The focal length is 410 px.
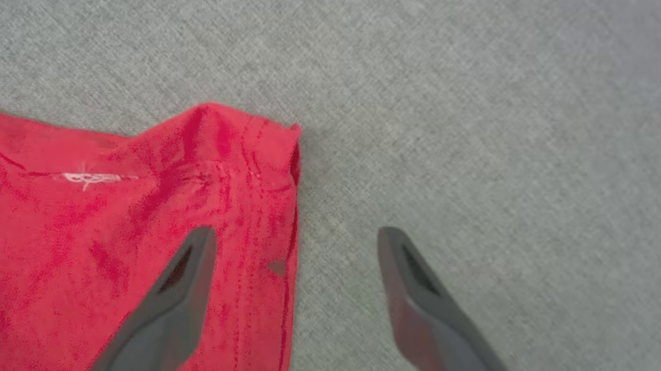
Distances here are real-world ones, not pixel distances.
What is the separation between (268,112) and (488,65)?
0.296ft

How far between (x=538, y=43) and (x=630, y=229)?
3.51 inches

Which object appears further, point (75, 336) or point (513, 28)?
point (513, 28)

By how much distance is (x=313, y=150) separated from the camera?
0.519ft

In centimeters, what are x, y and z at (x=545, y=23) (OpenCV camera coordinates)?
(8.8, -6.7, 18.0)

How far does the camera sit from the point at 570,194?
0.589 ft

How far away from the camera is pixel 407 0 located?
0.550 ft

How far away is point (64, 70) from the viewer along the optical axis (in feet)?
0.472

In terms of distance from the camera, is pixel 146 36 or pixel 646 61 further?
pixel 646 61

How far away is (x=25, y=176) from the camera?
13.9 centimetres

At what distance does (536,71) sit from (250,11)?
0.386 feet

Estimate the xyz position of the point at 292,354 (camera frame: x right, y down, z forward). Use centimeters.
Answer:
(-1.5, 6.7, 15.7)

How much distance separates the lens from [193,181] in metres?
0.148

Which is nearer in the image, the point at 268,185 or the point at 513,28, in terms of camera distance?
the point at 268,185

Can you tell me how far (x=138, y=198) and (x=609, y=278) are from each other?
7.76 inches

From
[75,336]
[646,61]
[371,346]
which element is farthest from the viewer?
[646,61]

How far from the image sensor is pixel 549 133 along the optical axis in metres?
0.178

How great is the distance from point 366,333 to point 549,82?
0.419 ft

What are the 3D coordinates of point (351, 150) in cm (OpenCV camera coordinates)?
(0.7, -1.4, 16.1)

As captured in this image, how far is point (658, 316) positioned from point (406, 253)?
16.2 cm

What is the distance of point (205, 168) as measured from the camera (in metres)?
0.148

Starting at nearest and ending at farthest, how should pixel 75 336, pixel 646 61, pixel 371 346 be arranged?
1. pixel 75 336
2. pixel 371 346
3. pixel 646 61

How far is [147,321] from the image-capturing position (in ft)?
0.237
